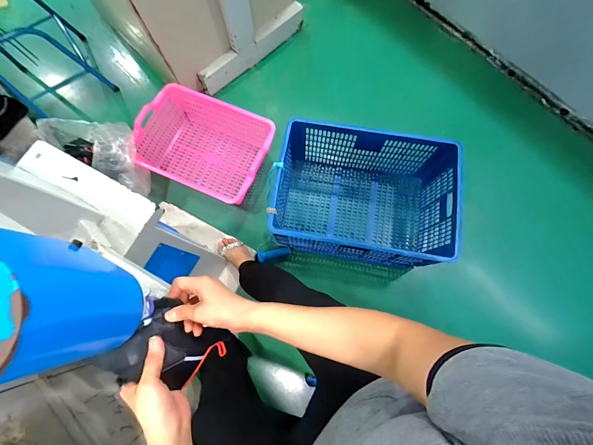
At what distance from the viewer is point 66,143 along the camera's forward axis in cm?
115.2

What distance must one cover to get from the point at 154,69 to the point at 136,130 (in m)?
0.430

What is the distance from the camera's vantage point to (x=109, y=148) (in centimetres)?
100.3

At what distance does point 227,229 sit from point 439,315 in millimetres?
887

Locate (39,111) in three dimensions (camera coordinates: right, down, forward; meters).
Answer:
(-1.052, -0.454, 1.182)

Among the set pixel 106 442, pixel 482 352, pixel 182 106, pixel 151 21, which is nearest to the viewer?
pixel 482 352

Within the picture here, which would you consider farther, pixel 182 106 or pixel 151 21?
pixel 182 106

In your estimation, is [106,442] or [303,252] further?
[303,252]

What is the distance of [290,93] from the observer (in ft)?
4.920

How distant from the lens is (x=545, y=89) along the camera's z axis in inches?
36.52

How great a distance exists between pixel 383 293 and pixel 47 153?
107.6 cm

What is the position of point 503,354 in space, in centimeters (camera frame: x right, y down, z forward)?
(17.8, 11.4, 24.8)

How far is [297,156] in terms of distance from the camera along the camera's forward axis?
1.165 metres

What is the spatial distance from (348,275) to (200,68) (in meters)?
1.054

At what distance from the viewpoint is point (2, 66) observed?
1.168 meters

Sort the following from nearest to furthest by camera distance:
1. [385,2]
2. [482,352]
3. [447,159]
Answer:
[482,352] → [447,159] → [385,2]

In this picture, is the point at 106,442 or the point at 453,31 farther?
the point at 453,31

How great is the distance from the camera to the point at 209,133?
1.257 meters

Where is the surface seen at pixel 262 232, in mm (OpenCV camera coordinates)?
(-141, 40, 1187)

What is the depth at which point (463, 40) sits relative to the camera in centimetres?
121.2

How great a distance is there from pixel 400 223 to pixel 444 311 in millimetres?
366

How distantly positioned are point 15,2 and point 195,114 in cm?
107.4

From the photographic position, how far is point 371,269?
3.666ft
